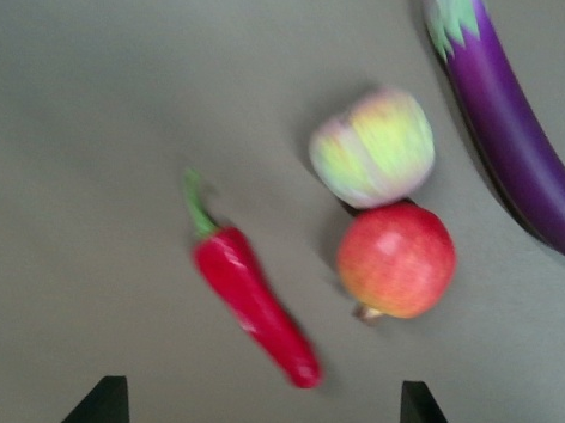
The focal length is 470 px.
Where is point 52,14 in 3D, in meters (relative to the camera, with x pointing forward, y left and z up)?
(0.367, 0.178, 0.152)

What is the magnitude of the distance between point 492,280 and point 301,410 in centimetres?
18.7

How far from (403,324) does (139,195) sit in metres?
0.234

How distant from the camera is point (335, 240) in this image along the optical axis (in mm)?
360

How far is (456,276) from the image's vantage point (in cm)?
34.9

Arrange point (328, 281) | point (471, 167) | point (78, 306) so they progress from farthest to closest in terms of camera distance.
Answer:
1. point (78, 306)
2. point (328, 281)
3. point (471, 167)

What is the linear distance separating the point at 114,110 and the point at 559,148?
0.335 metres

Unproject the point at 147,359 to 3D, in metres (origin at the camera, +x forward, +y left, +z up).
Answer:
(0.392, 0.115, -0.126)

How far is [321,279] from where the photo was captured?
0.364 meters

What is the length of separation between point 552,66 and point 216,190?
26.0cm

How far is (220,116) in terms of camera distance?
0.359 metres

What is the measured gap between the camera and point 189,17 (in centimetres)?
35.3

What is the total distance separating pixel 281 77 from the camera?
349mm

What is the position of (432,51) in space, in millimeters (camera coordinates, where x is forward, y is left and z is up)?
(332, -107, 114)

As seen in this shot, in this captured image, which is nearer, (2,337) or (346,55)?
(346,55)

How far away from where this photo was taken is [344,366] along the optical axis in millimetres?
370

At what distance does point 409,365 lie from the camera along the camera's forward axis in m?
0.362

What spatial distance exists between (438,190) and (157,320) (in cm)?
24.9

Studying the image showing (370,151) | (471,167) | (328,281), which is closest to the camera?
(370,151)

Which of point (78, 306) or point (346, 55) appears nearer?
point (346, 55)

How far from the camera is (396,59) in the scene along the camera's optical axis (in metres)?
0.336

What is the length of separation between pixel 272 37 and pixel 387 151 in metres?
0.136

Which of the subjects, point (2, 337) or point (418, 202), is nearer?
point (418, 202)
